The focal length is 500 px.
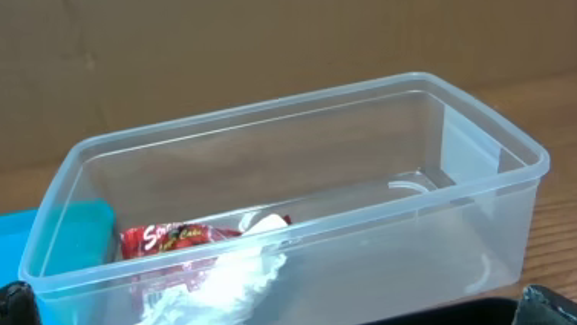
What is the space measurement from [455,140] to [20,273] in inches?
12.82

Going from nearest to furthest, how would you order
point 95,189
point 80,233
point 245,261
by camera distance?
1. point 245,261
2. point 80,233
3. point 95,189

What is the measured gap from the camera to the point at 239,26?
570mm

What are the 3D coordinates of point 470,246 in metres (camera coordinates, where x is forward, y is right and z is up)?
(0.315, 0.113, -0.051)

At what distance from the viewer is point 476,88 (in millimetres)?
643

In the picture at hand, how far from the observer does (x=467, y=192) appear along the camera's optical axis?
28.7cm

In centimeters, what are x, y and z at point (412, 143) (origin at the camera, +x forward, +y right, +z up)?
(46.1, 11.4, 1.8)

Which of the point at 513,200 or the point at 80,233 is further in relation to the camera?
the point at 80,233

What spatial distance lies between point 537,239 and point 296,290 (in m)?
0.20

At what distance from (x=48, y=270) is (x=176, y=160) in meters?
0.16

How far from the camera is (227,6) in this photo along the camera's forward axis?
557 millimetres

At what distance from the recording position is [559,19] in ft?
2.01

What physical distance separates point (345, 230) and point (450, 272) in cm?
8.7

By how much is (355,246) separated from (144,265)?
0.12 metres

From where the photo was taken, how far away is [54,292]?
0.871 feet

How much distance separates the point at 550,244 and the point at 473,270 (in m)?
0.09

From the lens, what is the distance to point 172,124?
0.42 m

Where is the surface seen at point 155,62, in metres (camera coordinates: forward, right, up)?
(0.578, -0.158, 0.119)

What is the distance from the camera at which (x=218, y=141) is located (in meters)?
0.43

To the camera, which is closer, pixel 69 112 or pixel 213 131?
pixel 213 131

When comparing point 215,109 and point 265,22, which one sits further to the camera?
point 215,109

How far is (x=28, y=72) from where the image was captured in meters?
0.56

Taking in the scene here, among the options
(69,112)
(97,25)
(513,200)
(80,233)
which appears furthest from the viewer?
(69,112)
